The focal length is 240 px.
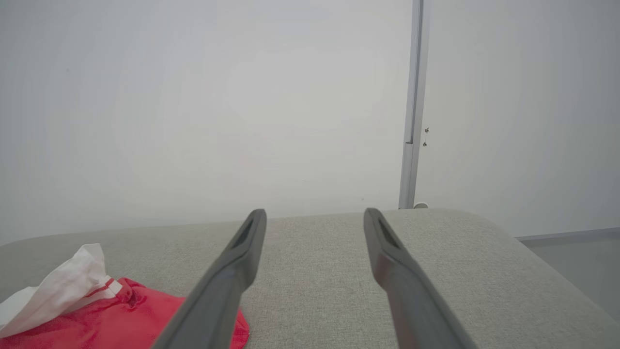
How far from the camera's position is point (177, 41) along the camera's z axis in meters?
0.504

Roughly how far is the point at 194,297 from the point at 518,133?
0.861 metres

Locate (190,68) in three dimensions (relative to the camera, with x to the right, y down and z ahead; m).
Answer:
(-0.261, -0.232, 0.523)

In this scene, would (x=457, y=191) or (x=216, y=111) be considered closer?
(x=216, y=111)

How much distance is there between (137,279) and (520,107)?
92.4cm

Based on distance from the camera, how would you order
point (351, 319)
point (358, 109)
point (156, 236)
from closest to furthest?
1. point (351, 319)
2. point (156, 236)
3. point (358, 109)

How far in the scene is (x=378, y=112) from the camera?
587 millimetres

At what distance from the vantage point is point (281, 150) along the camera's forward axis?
23.71 inches

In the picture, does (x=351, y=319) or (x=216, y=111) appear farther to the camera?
(x=216, y=111)

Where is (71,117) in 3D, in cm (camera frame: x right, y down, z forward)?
(-55.5, -13.3, 53.9)

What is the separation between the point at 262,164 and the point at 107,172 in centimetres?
39.0

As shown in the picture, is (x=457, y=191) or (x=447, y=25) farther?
(x=457, y=191)

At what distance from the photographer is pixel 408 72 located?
561 mm

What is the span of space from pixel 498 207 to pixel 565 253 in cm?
36.9

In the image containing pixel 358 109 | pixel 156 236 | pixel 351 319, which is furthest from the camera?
pixel 358 109

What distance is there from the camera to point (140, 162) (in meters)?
0.586

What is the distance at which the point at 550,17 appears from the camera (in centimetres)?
55.2

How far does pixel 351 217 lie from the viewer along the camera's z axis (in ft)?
1.572

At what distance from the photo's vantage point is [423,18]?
20.87 inches

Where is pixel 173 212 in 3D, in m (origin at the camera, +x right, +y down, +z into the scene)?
(-0.363, 0.102, 0.638)

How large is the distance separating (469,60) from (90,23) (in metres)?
0.865

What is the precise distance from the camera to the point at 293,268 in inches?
13.26

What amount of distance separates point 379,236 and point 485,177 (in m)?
0.784
